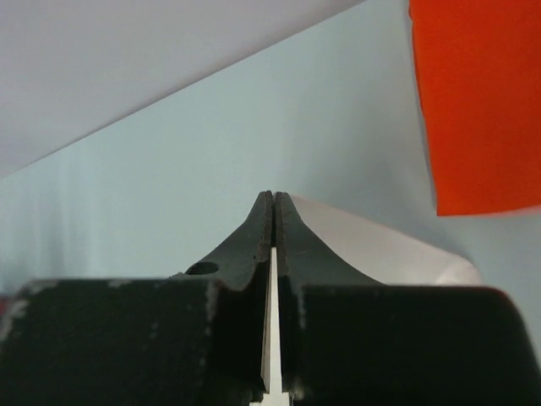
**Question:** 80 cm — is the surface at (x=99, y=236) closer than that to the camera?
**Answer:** yes

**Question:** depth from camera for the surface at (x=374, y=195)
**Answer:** 32.1 cm

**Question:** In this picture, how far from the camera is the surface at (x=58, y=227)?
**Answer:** 57.5 cm

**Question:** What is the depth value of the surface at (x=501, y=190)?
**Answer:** 24.7 cm

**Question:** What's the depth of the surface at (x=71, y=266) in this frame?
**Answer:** 53.4 cm

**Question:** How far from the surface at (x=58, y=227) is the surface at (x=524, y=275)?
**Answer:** 63.9 cm

